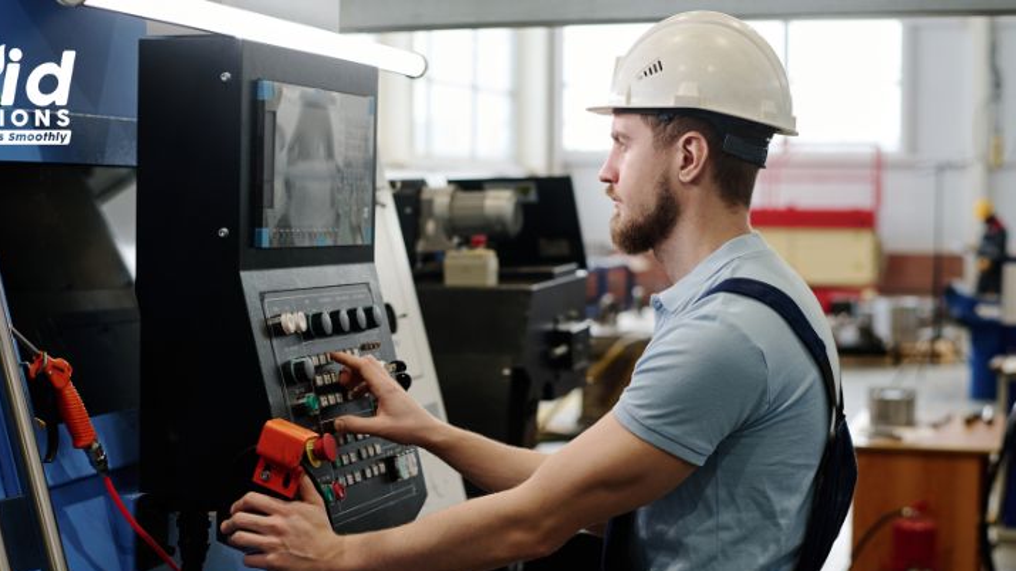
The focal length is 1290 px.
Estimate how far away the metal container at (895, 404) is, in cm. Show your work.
Endpoints: (868, 406), (916, 406)
True span ≈ 18.6 cm
Span in the image = 916 − 868 = 48 px
Depth = focal length × true span ÷ span in the image = 1290 × 18.6 ÷ 48 = 499.9 cm
